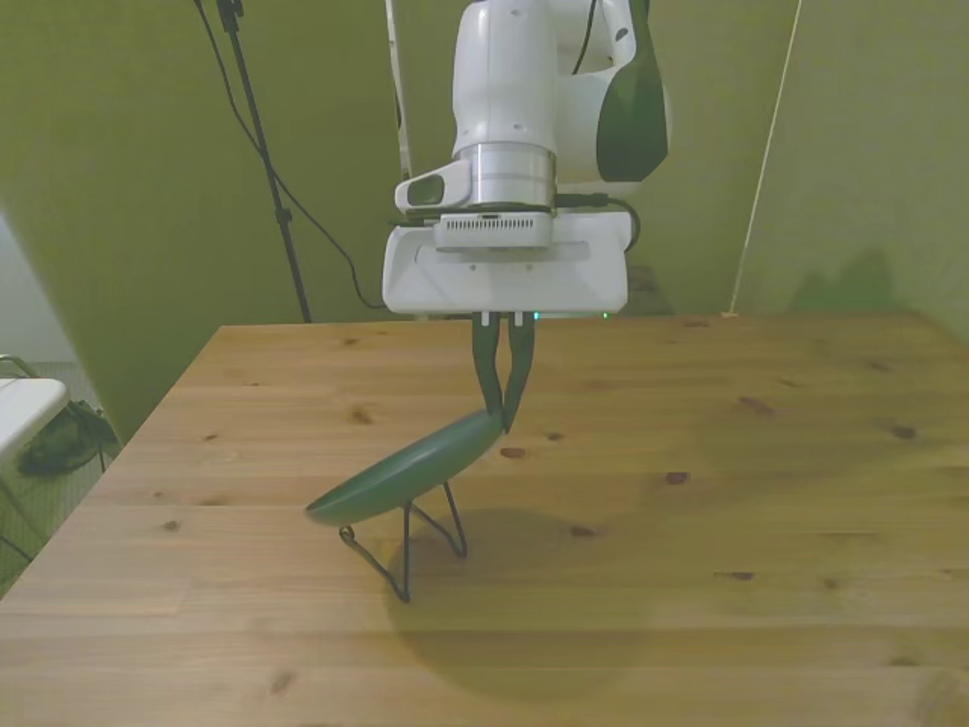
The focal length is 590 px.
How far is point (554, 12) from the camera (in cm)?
63.1
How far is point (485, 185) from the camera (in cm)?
44.7
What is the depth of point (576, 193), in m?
0.47
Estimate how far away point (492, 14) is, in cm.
44.6
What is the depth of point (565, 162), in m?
0.53
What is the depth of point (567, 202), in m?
0.47
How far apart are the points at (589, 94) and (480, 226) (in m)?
0.16
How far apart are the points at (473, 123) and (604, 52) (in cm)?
27.2
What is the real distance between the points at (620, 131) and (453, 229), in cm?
16.7
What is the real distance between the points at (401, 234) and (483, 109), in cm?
11.5
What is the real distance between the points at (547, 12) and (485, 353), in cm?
27.2
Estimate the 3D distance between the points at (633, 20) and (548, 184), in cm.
23.1
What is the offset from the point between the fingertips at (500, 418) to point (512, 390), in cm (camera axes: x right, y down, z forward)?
0.9, -2.4, -1.3
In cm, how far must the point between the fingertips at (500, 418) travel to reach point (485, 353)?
5.6
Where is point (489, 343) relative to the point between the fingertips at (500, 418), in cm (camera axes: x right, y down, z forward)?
-0.9, -6.3, -1.0
